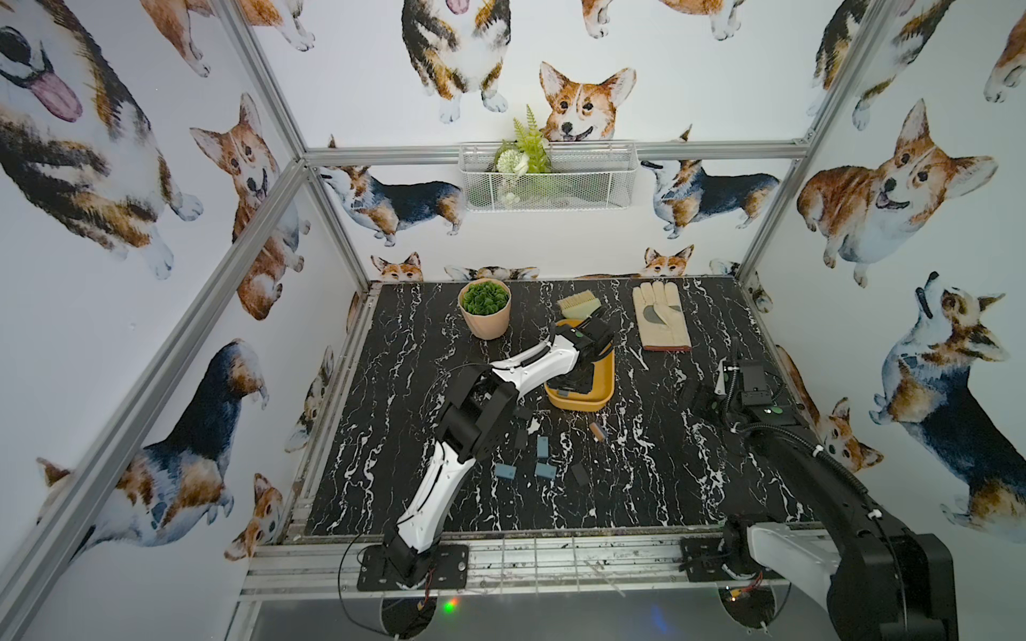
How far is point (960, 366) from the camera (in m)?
0.645
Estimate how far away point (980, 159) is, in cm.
61.7
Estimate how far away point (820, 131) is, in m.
0.902
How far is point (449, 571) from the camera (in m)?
0.748
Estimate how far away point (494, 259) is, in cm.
122.6
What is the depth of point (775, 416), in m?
0.604
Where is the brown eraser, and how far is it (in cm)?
(596, 430), 92.3 cm
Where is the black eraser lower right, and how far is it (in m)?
(578, 473), 0.864 m
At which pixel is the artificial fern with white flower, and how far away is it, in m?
(529, 153), 0.834 m
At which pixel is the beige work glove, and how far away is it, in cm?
(659, 304), 116.0 cm
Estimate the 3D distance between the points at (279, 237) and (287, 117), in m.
0.259
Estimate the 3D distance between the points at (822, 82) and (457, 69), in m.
0.778
